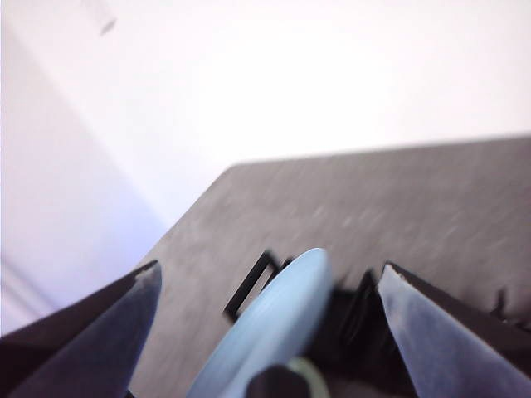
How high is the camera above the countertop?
It's 439 mm up.

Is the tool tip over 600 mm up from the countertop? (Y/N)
N

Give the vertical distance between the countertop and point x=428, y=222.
Its height is 0 mm.

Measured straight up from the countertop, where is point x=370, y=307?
Its height is 21 mm.

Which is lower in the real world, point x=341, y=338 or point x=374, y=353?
Point x=374, y=353 is lower.

